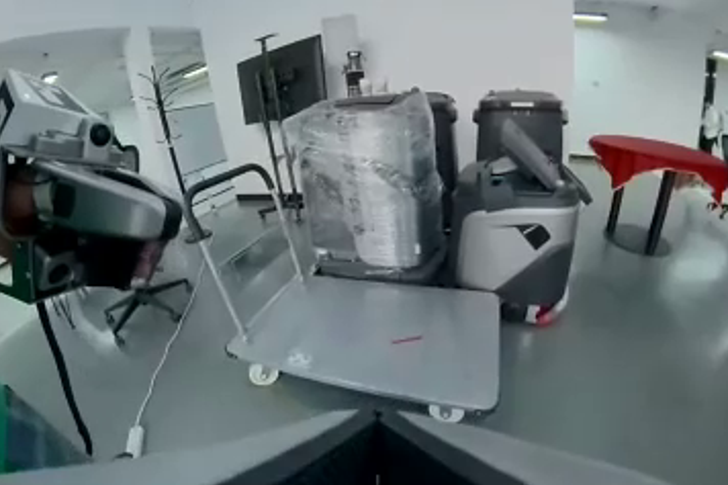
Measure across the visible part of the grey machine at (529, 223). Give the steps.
Real size ≈ 53.8 cm
Edges: (455, 204), (576, 235)
Size in the image = √((576 − 455)² + (235 − 204)²) = 125 px
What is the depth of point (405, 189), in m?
1.424
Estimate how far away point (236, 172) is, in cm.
122.5
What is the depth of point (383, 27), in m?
2.402
